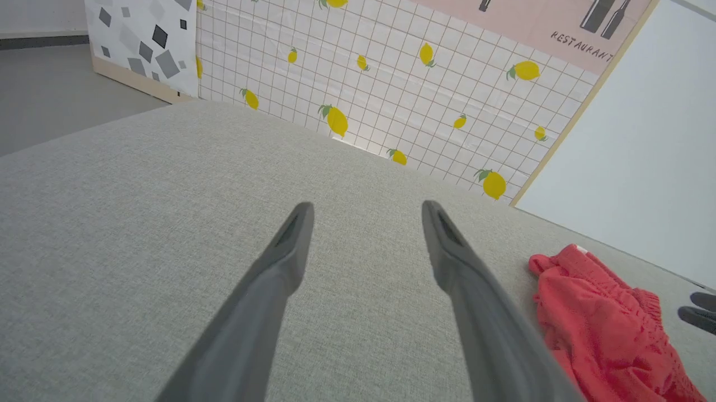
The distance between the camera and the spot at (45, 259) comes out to 17.4 cm.
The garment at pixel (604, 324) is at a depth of 21.1 cm.
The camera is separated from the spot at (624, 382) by 19.0 cm.
